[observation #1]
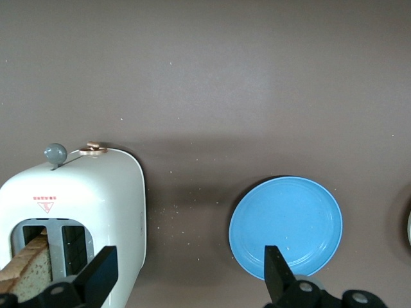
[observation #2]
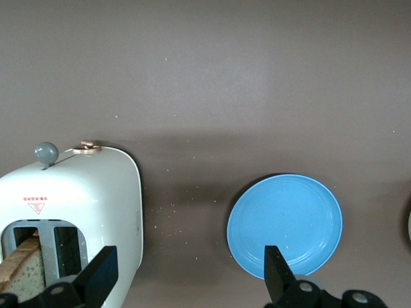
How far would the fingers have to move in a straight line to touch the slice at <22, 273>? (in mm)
197 mm.

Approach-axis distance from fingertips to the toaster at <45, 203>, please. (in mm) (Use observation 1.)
97 mm.

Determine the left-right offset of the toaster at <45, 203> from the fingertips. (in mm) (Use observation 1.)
Left by 161 mm.

